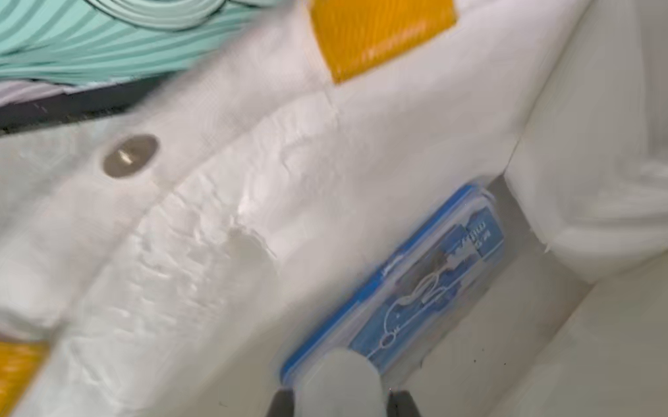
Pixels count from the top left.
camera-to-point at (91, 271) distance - 0.114 m.
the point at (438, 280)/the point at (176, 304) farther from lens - The point at (438, 280).
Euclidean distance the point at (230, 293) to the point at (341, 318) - 0.101 m.
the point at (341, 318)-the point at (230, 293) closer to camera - The point at (230, 293).
